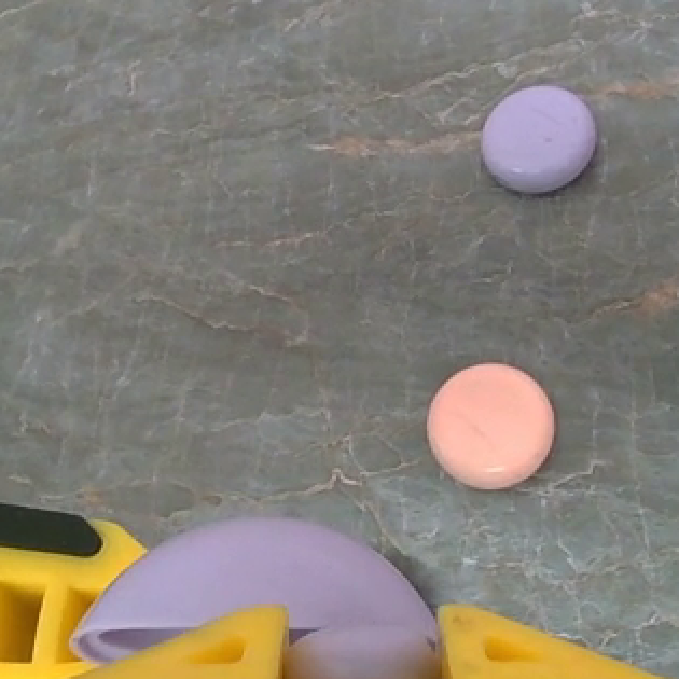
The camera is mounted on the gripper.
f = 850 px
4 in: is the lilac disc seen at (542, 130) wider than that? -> No.
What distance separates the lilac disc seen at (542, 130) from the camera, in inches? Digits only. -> 14
